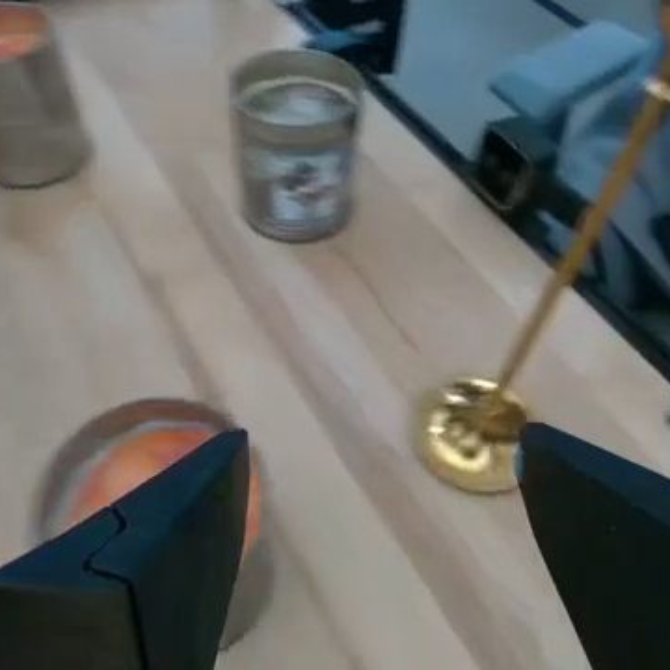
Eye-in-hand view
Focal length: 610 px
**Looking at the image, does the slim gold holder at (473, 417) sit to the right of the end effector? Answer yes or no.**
Yes

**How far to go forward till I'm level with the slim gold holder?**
17.9 cm

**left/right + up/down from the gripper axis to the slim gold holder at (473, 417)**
Right by 6.6 cm / down by 8.6 cm

